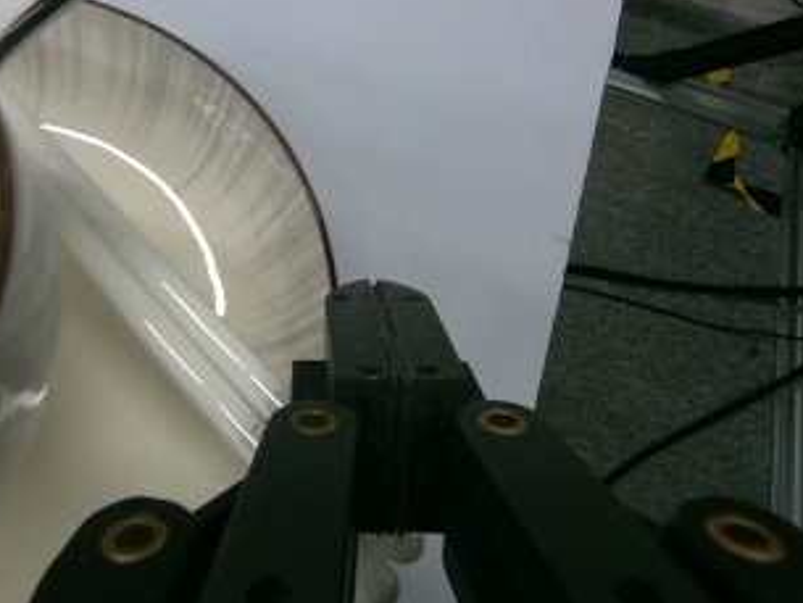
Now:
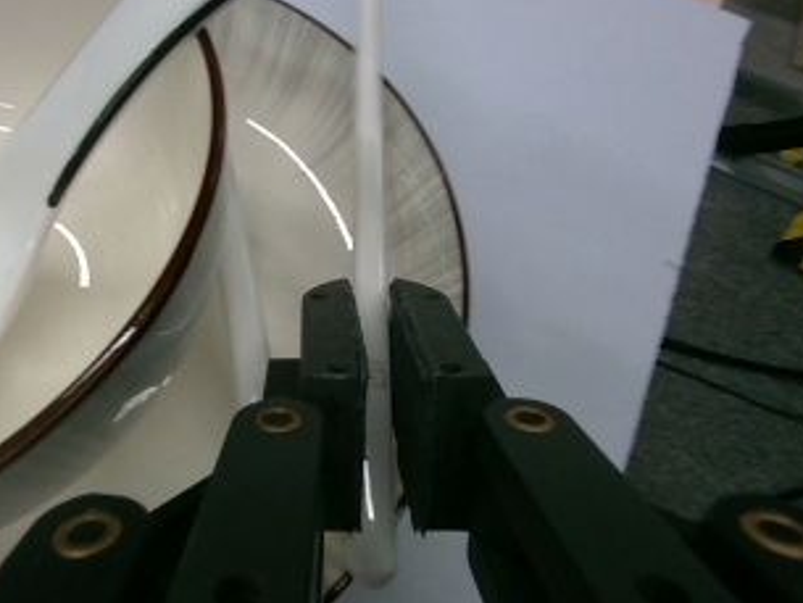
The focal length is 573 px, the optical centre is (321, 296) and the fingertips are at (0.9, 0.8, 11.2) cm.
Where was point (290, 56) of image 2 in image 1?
[148, 72]
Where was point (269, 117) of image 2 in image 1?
[136, 136]
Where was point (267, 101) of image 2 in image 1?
[131, 120]
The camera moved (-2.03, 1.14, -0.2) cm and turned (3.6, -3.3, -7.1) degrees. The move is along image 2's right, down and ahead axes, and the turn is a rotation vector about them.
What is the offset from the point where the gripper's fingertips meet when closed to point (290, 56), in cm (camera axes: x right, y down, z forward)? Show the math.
Same point in image 1: (148, 72)
Lens distortion: small
With the camera's turn undone = (148, 72) rotated by (-3.6, 3.3, 7.1) degrees = (212, 99)
Shift in x = 212 - 290 = -78 px
Pixels from centre = 212 - 321 = -109 px
Depth = (focal length * move right - pixels from centre * move ahead) / shift = (573 * (-2.03) - (-109) * (-0.2)) / (-78) = (-1163.19 - 21.8) / (-78) = -1184.99 / (-78) = 15.2 cm
Right of the camera = (x - centre x) * depth / focal length = (290 - 321) * 15.2 / 573 = -0.8 cm
Down from the camera = (y - centre y) * depth / focal length = (56 - 296) * 15.2 / 573 = -6.4 cm
From the fingertips = (right, down, depth) - fingertips = (-0.8, -6.4, 15.2) - (0.9, 0.8, 11.2) = (-1.7, -7.2, 4.0) cm
Between the fingers? no
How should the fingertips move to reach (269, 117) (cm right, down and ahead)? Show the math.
Same point in image 1: (136, 136)
Lens distortion: small
With the camera's turn undone = (136, 136) rotated by (-3.6, 3.3, 7.1) degrees = (193, 157)
Shift in x = 193 - 269 = -76 px
Pixels from centre = 193 - 321 = -128 px
Depth = (focal length * move right - pixels from centre * move ahead) / shift = (573 * (-2.03) - (-128) * (-0.2)) / (-76) = (-1163.19 - 25.6) / (-76) = -1188.79 / (-76) = 15.6 cm
Right of the camera = (x - centre x) * depth / focal length = (269 - 321) * 15.6 / 573 = -1.4 cm
Down from the camera = (y - centre y) * depth / focal length = (117 - 296) * 15.6 / 573 = -4.9 cm
From the fingertips = (right, down, depth) - fingertips = (-1.4, -4.9, 15.6) - (0.9, 0.8, 11.2) = (-2.3, -5.7, 4.4) cm
Between the fingers? no
